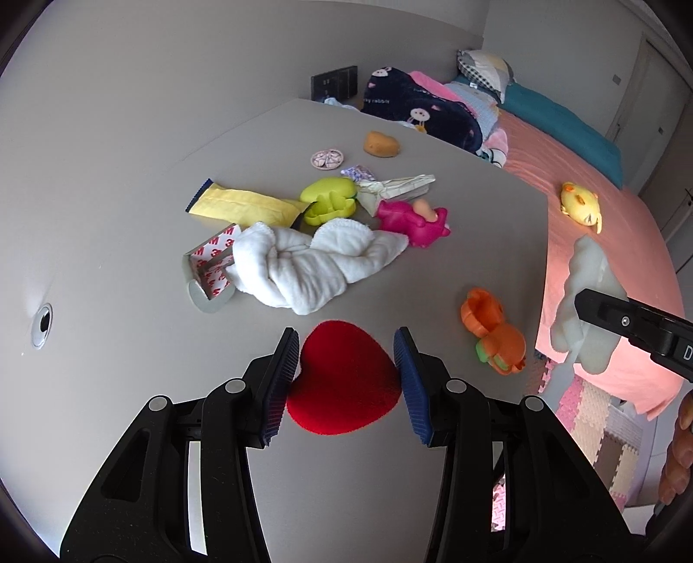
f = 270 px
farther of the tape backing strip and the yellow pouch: The yellow pouch.
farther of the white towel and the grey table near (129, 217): The grey table.
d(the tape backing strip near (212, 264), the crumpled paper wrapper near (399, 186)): 17.9 centimeters.
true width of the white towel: 5.5 centimeters.
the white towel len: 12.1 centimeters.
